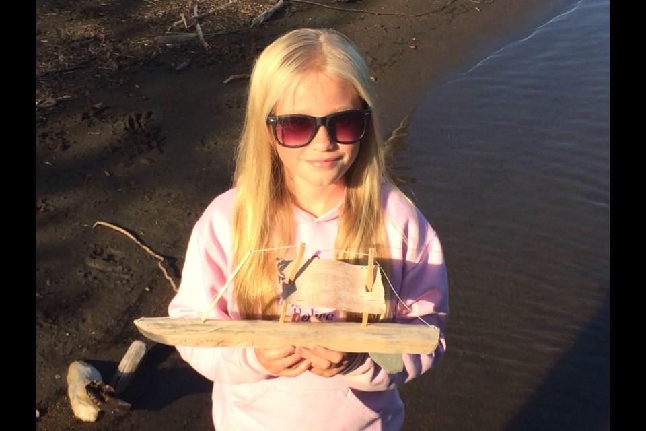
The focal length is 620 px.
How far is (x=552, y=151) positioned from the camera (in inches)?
305

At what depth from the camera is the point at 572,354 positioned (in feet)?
17.4

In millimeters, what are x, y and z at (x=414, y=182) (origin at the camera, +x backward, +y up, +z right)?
(-6977, 364, 1025)

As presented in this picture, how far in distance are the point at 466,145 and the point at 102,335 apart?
16.3 feet

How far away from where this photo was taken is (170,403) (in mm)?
4266

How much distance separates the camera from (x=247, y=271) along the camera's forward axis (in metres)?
2.26

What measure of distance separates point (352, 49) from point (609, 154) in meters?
6.17

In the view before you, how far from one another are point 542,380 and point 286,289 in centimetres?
376

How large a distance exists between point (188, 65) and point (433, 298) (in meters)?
6.45

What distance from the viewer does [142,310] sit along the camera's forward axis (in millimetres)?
4840

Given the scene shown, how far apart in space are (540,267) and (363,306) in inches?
179

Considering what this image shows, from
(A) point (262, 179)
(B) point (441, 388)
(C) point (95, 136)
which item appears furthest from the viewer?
(C) point (95, 136)

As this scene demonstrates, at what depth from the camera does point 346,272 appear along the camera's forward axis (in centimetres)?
204

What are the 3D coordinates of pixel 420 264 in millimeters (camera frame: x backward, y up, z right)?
(-2393, -189, 372)

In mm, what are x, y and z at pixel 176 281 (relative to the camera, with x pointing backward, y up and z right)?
(-5082, -539, -1190)

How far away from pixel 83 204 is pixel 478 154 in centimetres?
457

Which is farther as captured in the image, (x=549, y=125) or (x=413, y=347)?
(x=549, y=125)

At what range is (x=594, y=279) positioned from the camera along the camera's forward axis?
600 cm

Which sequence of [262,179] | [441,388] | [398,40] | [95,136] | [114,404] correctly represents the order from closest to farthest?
[262,179] → [114,404] → [441,388] → [95,136] → [398,40]

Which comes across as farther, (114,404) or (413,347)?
(114,404)

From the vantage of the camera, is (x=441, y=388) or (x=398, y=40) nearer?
(x=441, y=388)

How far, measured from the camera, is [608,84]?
923 cm

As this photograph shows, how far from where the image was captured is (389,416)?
2.50 metres
